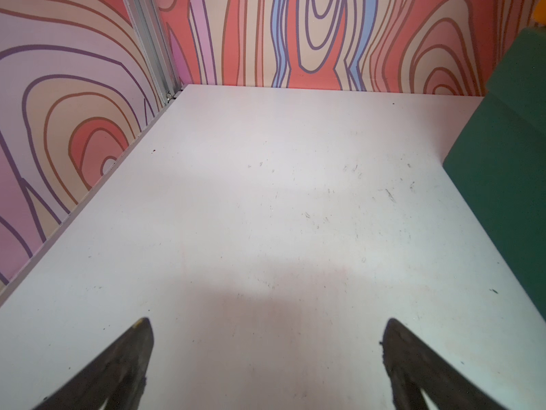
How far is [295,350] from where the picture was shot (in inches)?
5.94

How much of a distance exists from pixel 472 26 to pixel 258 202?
382 mm

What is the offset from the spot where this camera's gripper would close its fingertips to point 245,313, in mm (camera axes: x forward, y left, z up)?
(69, 16, -23)

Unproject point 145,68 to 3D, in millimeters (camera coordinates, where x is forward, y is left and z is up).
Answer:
(389, 224, 224)

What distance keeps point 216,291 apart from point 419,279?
0.505ft

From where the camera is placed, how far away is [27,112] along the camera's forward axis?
229mm

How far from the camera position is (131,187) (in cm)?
24.5

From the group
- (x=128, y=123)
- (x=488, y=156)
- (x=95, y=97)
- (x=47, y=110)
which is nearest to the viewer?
(x=488, y=156)

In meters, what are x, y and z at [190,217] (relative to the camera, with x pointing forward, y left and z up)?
(0.218, 0.080, -0.011)

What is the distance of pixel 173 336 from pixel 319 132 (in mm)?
261

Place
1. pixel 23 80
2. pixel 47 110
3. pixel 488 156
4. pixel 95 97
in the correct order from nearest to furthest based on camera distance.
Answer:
pixel 488 156 < pixel 23 80 < pixel 47 110 < pixel 95 97

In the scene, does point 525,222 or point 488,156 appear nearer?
point 525,222

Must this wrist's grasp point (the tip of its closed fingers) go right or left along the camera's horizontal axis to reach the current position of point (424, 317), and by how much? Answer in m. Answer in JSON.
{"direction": "right", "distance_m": 0.108}

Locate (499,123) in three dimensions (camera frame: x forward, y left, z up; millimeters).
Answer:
(188, -178, 60)

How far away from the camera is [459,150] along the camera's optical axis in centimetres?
22.9

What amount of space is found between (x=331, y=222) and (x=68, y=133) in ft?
1.078

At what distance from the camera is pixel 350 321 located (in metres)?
0.162

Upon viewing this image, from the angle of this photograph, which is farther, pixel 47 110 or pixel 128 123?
pixel 128 123

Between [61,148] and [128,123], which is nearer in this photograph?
[61,148]

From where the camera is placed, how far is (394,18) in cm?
33.2

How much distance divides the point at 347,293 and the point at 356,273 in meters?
0.018

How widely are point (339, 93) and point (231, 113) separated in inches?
6.79

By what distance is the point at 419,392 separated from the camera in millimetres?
83

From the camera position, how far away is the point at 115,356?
0.236ft

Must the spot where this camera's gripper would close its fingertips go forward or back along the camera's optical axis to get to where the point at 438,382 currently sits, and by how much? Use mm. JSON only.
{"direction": "back", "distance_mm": 28}

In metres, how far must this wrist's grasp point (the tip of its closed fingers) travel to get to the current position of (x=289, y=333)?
0.070

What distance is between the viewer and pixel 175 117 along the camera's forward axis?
333mm
